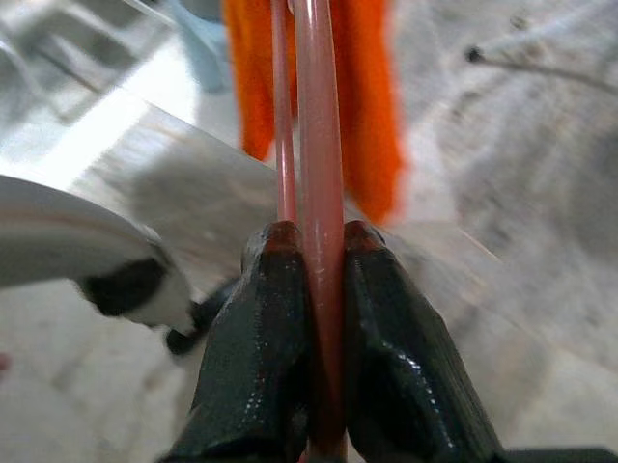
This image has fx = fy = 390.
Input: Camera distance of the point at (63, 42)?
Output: Depth: 113.1 centimetres.
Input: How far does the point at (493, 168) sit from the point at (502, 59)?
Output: roughly 28.7 centimetres
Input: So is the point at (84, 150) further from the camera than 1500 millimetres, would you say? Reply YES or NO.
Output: NO
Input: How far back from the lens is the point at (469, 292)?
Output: Its depth is about 71.1 centimetres.
